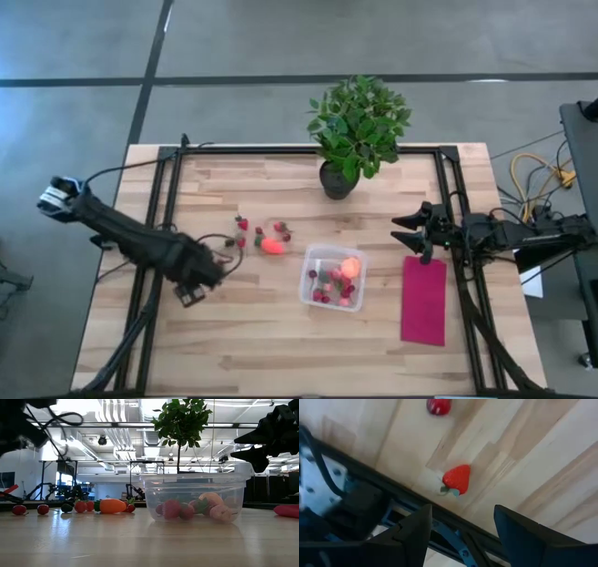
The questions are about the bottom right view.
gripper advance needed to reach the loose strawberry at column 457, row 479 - 7.8 cm
